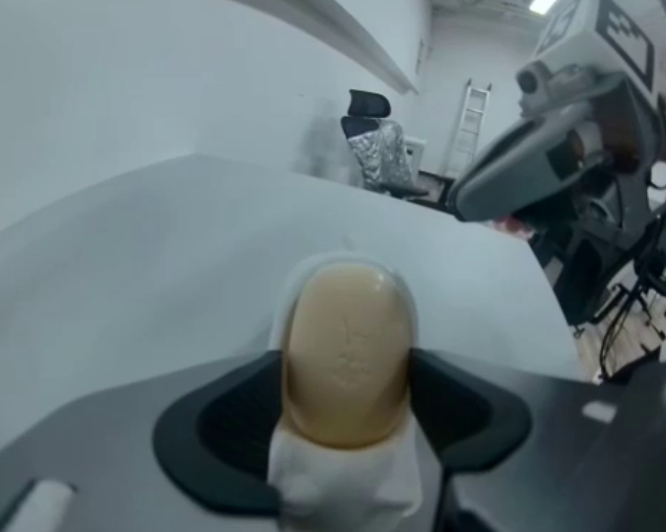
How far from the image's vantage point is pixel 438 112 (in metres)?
2.981

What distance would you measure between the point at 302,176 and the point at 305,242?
286 millimetres

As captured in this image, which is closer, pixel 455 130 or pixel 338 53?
pixel 338 53

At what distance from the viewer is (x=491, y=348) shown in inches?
6.65

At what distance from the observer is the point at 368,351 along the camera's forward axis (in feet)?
0.294

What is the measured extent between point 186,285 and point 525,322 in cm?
36.2

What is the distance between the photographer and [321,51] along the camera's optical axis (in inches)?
35.42

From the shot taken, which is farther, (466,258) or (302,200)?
(302,200)

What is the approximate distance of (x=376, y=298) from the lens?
0.318 feet

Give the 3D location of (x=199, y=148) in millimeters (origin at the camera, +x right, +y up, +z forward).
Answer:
(-489, 414, 651)

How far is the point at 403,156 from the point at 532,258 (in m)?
1.192

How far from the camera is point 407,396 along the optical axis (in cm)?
9.2

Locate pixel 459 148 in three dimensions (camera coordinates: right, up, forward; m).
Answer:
(2.193, 2.008, 3.097)

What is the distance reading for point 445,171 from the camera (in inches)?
133.55

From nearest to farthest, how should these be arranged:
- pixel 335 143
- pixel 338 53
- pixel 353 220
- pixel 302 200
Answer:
pixel 353 220
pixel 302 200
pixel 338 53
pixel 335 143

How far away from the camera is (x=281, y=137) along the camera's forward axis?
3.302ft

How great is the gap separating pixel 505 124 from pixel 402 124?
181.4 cm

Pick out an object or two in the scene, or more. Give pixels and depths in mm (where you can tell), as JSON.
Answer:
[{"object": "soap", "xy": [345, 348], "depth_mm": 91}, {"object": "white dish", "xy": [345, 501]}]
